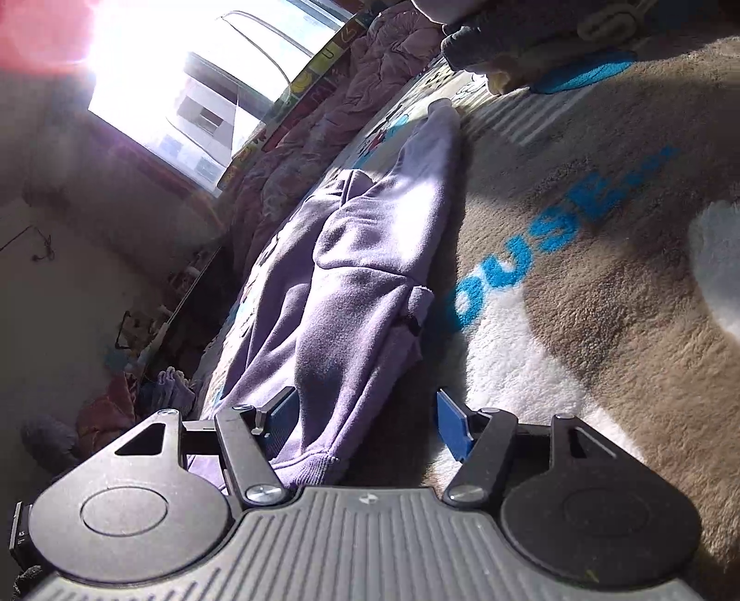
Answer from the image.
1. Find out if the point at x=500, y=290 is farther than 70 mm from the camera
(yes/no)
yes
2. Find out if the point at x=479, y=79 is farther than 200 mm from the camera
(yes/no)
yes
3. Find out if the point at x=259, y=247 is farther than 3000 mm from the camera
(yes/no)
no
4. Find out if the point at x=79, y=279 is farther than 700 mm from the camera
(yes/no)
yes
5. Find out if the point at x=434, y=147 is farther than 600 mm from the camera
(yes/no)
no
6. Find out if the point at x=346, y=555 is farther than 23 mm from the camera
(yes/no)
yes
7. Estimate the camera's range to the point at x=248, y=51. Give it in mm.
about 1289 mm
8. What's the distance between the point at x=500, y=290 and the point at x=479, y=79? Give it in mm.
about 409 mm
